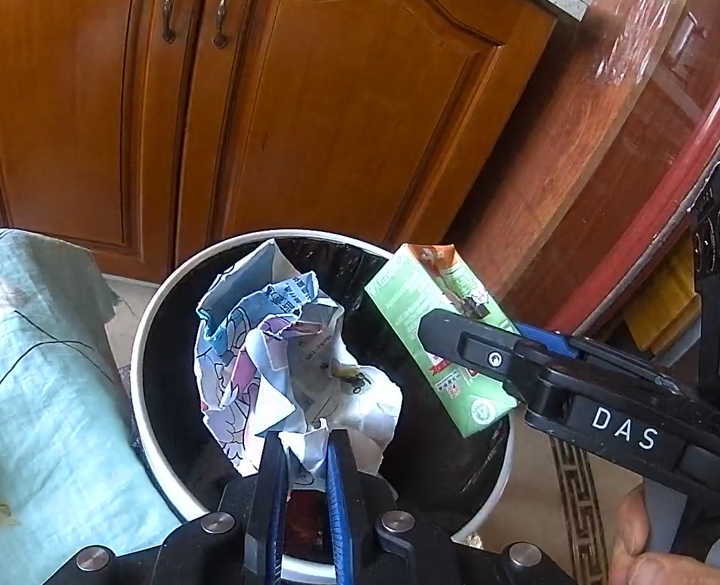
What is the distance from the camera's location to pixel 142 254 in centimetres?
65.5

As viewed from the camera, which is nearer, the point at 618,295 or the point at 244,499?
the point at 244,499

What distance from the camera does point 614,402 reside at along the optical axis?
0.103 meters

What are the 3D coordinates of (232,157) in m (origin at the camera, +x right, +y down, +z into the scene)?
(-0.173, -0.194, 0.547)

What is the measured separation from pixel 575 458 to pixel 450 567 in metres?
1.079

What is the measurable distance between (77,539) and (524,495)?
0.905m

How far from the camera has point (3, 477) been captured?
11.0cm

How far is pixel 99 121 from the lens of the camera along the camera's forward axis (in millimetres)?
473

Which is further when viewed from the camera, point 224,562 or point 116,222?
point 116,222

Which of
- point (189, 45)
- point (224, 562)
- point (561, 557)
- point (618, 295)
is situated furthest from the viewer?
point (561, 557)

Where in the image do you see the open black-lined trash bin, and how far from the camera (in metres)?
(150, 348), 0.160 metres

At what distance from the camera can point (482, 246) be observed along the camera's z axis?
0.761 meters

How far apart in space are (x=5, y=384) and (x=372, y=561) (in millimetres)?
181

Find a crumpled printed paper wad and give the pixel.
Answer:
[287,362]

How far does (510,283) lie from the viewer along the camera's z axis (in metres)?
0.668

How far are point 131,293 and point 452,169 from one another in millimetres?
599

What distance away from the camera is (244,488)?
88 millimetres

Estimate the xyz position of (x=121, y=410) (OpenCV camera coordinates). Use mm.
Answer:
(-111, 54, 166)

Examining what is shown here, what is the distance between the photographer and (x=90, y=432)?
142mm

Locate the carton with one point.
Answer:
[408, 301]
